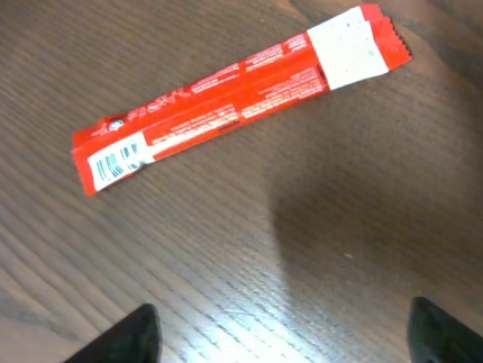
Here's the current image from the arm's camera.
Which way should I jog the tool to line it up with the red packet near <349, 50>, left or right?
right
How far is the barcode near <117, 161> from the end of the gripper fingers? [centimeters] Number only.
11.6
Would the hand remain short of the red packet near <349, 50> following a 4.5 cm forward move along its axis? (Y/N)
Y
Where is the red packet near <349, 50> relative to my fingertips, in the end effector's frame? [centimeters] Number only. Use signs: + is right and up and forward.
[3.0, 6.5, 9.4]
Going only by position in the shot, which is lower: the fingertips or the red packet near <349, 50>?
the fingertips
